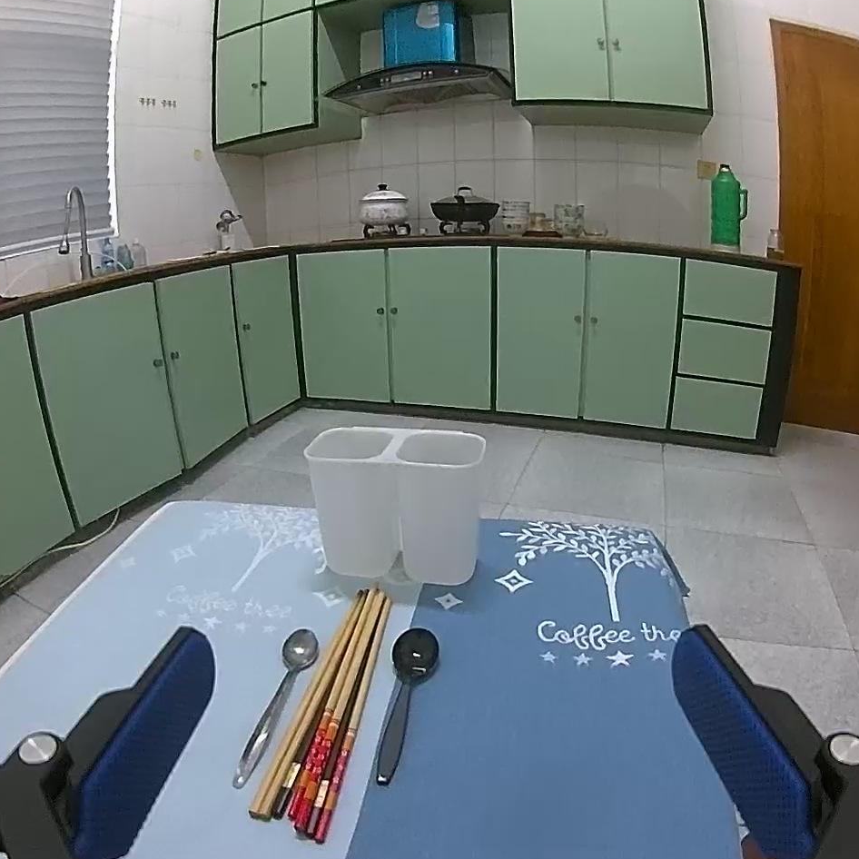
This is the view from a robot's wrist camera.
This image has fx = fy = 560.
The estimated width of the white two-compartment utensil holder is 14 cm.
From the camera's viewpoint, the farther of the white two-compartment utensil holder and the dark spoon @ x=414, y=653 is the white two-compartment utensil holder.
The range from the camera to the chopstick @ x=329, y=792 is 30 cm.
